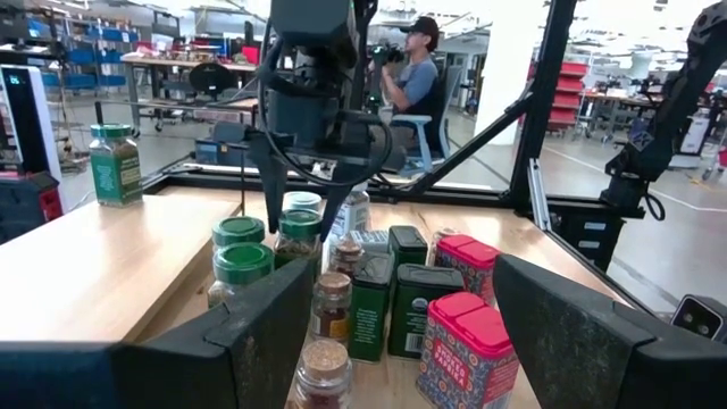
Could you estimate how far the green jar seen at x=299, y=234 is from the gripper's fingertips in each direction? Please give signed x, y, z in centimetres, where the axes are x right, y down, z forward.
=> -7.3, 0.6, 23.9
